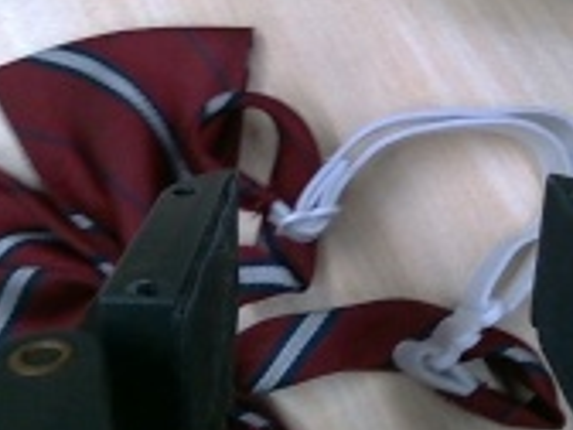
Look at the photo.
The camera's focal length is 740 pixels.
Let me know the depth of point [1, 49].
6.8 in.

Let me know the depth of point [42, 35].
6.8 in.

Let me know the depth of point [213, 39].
6.4 in.

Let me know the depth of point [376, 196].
6.4 in.

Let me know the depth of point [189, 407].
3.0 in.

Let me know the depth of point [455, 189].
6.3 in.

